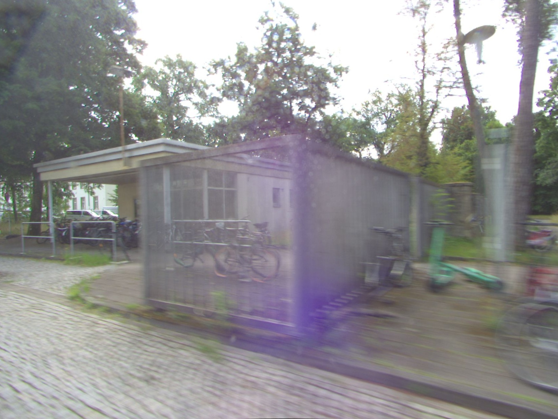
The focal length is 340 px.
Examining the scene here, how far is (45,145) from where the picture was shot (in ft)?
66.8

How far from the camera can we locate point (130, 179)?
18164 millimetres

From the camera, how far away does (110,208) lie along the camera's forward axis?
53.3 metres

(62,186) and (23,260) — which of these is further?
(62,186)

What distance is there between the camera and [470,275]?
5797mm

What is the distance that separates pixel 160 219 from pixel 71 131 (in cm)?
1691

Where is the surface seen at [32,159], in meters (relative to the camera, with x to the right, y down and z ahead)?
(-14.01, -2.72, 19.72)

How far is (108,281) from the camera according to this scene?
23.3ft

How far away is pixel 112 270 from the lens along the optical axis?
332 inches

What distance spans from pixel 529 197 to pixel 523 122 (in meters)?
1.85

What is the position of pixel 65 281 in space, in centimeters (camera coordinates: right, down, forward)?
(-465, 150, 748)

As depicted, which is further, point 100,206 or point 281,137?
point 100,206

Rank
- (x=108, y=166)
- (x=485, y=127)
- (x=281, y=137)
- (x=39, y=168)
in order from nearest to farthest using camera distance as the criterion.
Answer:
1. (x=281, y=137)
2. (x=485, y=127)
3. (x=108, y=166)
4. (x=39, y=168)

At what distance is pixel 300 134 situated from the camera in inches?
146

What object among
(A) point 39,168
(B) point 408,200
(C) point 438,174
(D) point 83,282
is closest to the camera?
(D) point 83,282

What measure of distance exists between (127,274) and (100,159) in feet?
26.9

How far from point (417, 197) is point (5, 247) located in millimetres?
17112

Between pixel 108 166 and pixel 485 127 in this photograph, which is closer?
pixel 485 127

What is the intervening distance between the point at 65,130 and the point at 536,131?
20.1 meters

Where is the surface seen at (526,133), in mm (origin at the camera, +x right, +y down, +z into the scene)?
(6274, -1840, 8623)

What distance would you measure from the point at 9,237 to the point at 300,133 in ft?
77.7

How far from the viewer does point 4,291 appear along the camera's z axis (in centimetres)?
670

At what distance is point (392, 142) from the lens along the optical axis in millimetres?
24730
